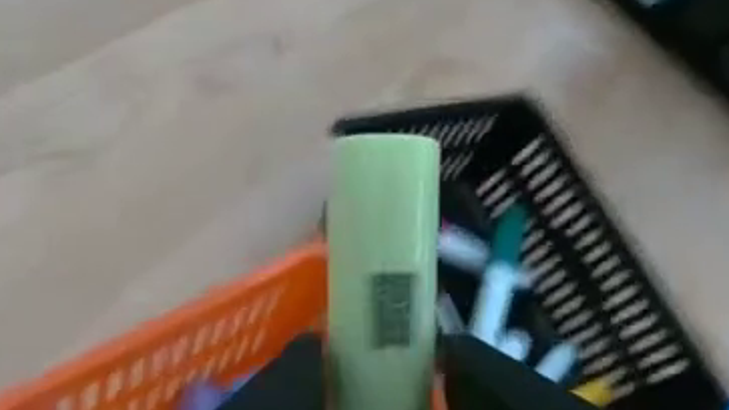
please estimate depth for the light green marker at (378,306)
9.5 cm
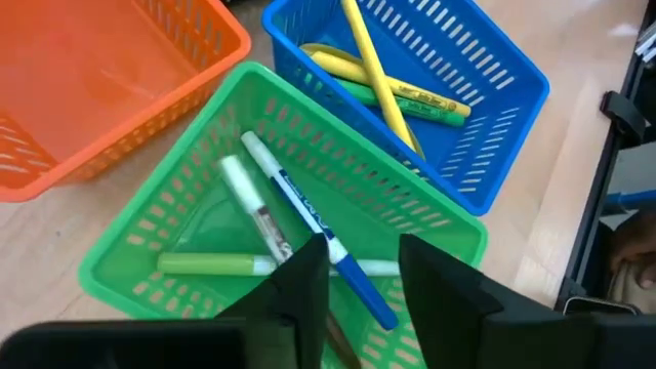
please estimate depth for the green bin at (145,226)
13.9 cm
